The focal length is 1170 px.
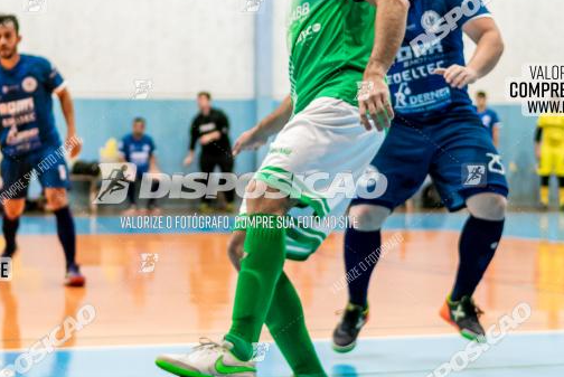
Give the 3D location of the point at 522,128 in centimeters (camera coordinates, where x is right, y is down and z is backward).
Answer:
(458, -115, -2244)

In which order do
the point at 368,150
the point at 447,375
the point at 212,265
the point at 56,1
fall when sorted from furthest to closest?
the point at 56,1
the point at 212,265
the point at 447,375
the point at 368,150

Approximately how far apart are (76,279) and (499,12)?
14344 millimetres

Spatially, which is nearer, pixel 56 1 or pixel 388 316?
pixel 388 316

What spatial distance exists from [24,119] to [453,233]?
777 cm

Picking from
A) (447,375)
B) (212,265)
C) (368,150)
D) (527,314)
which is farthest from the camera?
(212,265)

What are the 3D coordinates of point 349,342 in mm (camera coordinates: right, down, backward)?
(362, 827, -6258)

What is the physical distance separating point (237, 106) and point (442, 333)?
547 inches

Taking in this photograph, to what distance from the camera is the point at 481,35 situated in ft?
21.0

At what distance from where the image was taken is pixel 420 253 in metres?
12.8

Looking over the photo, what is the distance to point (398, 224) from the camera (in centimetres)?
1783

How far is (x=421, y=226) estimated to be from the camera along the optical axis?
17.3m

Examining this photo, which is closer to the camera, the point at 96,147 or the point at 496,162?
the point at 496,162

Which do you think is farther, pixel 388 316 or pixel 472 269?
pixel 388 316

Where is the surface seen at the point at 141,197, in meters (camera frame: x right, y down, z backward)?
(-2.43, 0.16, -20.20)

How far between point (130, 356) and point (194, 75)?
1467 cm

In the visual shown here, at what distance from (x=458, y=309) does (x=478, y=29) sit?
1539 mm

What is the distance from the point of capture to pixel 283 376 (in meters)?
5.62

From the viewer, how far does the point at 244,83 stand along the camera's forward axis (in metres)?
20.8

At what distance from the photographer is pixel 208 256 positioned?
39.9 ft

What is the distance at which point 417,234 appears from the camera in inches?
617

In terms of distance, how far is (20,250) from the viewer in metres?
12.6

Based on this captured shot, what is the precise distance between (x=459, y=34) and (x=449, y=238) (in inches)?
341
